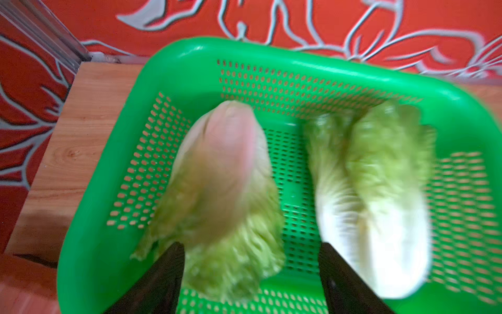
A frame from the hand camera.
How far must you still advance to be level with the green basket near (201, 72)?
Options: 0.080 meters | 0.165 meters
0.165 meters
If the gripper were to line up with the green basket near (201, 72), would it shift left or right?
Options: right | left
left
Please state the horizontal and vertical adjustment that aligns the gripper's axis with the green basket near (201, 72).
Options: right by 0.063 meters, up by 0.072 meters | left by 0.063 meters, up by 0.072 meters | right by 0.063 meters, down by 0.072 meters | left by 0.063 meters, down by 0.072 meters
left by 0.063 meters, up by 0.072 meters
